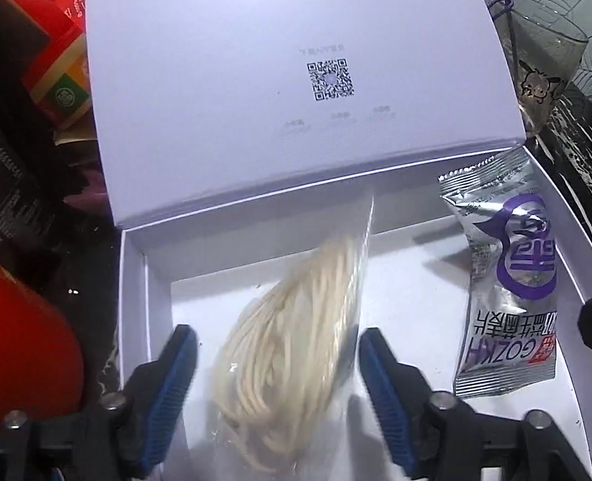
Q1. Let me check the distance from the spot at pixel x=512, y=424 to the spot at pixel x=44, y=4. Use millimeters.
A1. Looks like 248 mm.

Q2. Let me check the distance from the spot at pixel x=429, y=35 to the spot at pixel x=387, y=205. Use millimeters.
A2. Looks like 94 mm.

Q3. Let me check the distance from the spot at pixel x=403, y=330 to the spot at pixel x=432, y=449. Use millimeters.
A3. Looks like 110 mm.

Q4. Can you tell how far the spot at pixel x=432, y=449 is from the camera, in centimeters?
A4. It's about 6.3 cm away.

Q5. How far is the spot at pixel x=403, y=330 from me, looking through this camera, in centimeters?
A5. Depth: 17.0 cm.

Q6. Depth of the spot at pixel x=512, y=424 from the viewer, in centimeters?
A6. Looks like 6.6 cm.

